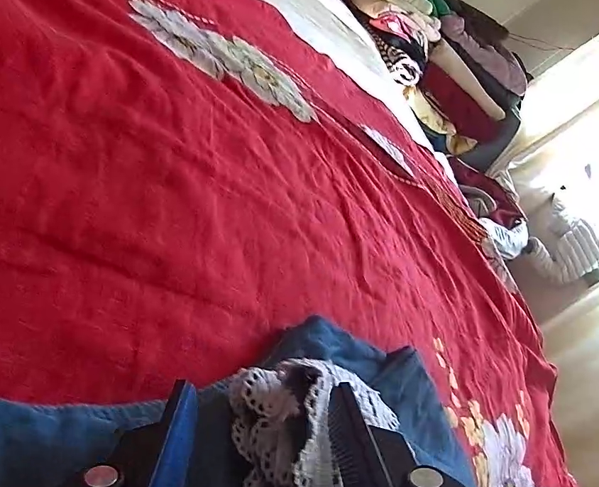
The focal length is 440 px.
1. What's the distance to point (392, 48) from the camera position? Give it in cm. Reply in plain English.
The distance between the lens and point (392, 48) is 155.6 cm.
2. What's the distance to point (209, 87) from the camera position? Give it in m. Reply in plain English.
The depth of point (209, 87) is 0.276 m.
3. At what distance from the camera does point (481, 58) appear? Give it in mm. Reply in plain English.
Looking through the camera, point (481, 58) is about 1713 mm away.
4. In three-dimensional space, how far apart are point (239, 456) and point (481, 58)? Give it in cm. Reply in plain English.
A straight line from point (239, 456) to point (481, 58) would be 201.0 cm long.
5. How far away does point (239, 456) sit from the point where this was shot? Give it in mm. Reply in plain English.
Relative to the camera, point (239, 456) sits at a depth of 129 mm.
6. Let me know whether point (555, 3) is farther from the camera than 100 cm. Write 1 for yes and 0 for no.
1
